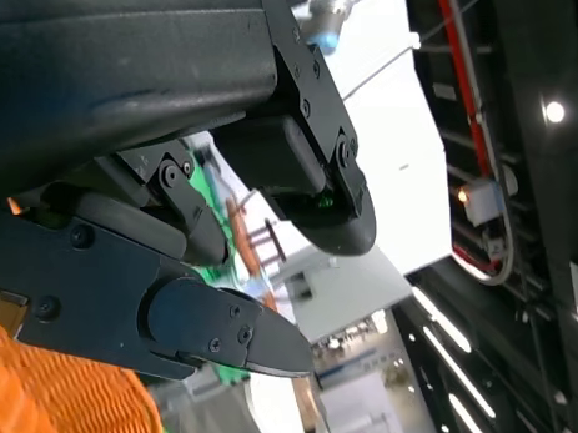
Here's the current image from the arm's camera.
So how far away from us is point (498, 363) in this picture?
Options: 7.73 meters | 11.14 meters | 5.36 meters | 16.06 meters

5.36 meters

What is the distance between point (498, 363) and point (443, 167), measured point to point?
Options: 8.13 meters | 3.94 meters

3.94 meters

What's the spatial distance between point (317, 315) and point (521, 140)?
Options: 2.15 meters | 3.45 meters

3.45 meters

